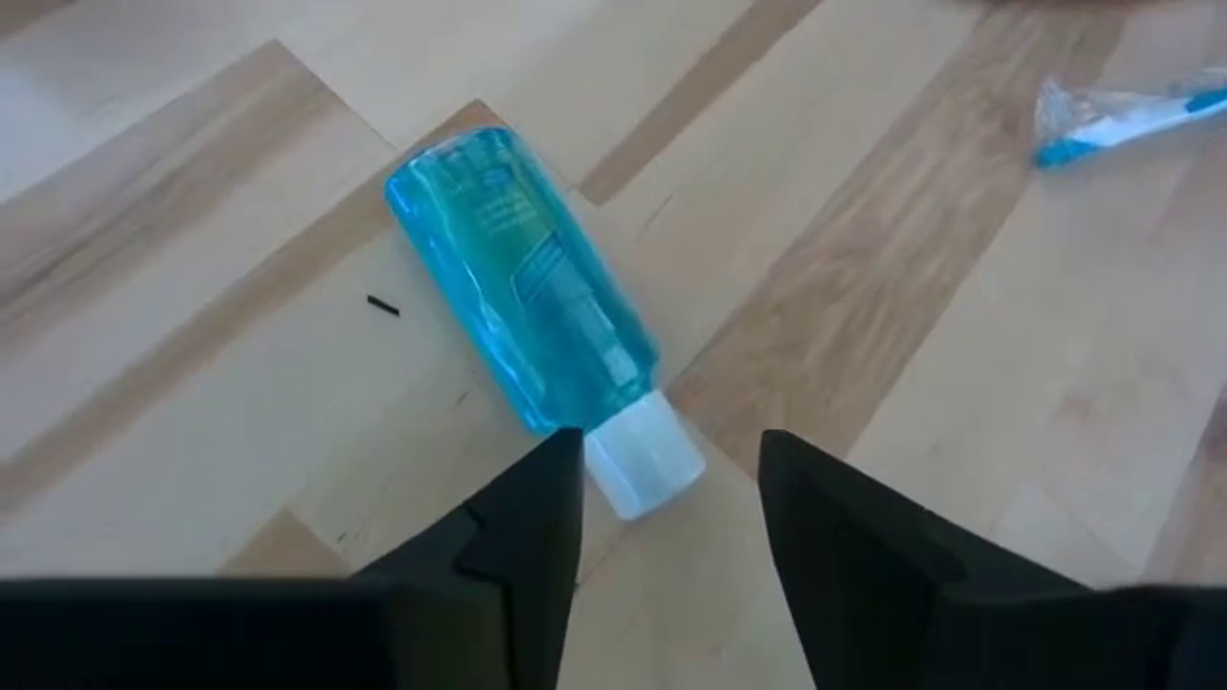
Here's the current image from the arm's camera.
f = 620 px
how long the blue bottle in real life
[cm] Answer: I'd put the blue bottle at 9.2 centimetres.
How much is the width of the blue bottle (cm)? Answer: Around 3.5 centimetres, I'd say.
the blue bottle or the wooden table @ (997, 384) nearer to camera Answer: Looks like the blue bottle.
